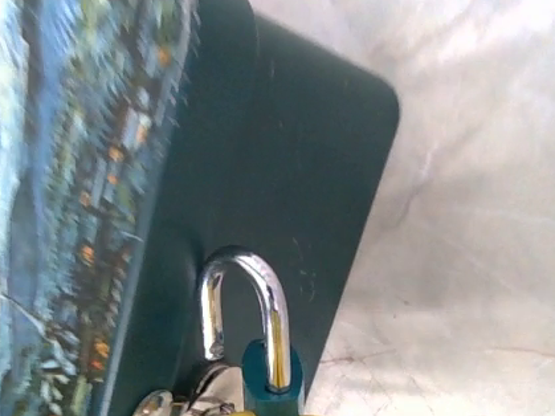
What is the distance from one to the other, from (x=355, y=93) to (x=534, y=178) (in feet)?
0.146

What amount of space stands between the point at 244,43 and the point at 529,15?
0.241ft

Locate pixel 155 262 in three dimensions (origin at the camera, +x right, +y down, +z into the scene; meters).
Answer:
(-0.021, 0.009, 0.088)

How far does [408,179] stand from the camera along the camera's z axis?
0.137 m

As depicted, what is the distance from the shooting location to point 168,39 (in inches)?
3.24

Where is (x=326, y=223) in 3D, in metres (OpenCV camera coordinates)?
(0.012, 0.004, 0.127)

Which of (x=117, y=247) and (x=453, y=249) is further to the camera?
(x=453, y=249)

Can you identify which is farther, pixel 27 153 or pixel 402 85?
pixel 402 85

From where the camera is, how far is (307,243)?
124 millimetres

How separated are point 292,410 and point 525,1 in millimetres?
104

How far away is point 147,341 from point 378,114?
77mm

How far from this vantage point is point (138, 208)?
0.086 m

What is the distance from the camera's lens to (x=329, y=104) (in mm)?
112

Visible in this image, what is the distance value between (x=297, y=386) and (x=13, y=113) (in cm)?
8.4

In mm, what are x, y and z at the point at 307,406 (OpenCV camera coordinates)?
(9, 60, 152)

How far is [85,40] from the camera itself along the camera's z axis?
0.097m

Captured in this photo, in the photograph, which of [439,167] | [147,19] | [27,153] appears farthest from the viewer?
[439,167]

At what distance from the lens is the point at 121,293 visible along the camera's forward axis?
8.8cm

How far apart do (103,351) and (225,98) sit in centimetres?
4.9

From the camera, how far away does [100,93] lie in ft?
0.307

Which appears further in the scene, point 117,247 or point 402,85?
point 402,85

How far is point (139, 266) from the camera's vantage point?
0.282 ft

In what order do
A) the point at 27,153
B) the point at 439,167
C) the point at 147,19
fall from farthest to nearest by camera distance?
the point at 439,167 > the point at 27,153 > the point at 147,19
